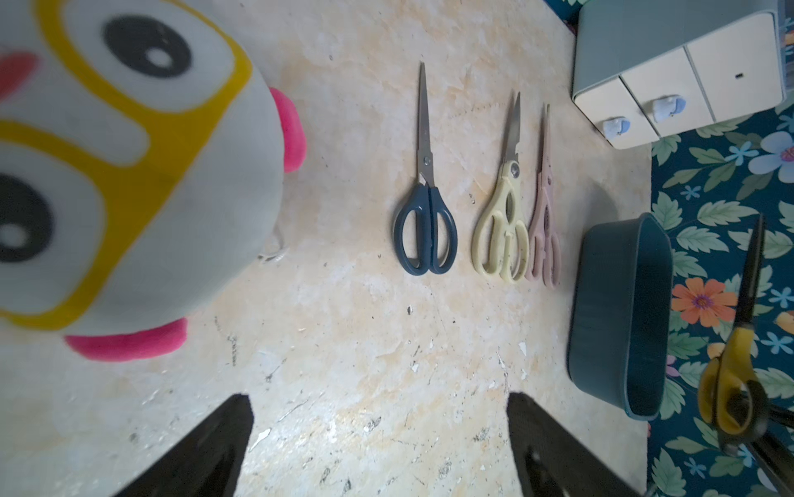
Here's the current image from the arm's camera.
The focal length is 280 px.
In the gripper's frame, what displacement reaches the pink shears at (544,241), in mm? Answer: Using the gripper's own axes, the move from the fingertips to the pink shears at (544,241) is 192 millimeters to the right, 53 millimeters down and 239 millimeters forward.
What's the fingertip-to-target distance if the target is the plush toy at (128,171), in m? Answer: 0.101 meters in a straight line.
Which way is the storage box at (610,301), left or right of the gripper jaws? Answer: Right, as far as I can tell.
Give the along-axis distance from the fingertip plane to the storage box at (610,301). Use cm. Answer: The storage box at (610,301): 21.5 centimeters.
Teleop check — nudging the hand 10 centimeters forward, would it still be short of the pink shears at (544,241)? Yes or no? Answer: yes
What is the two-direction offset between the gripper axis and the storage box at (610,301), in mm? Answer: Go 279 millimeters to the right and 118 millimeters down.
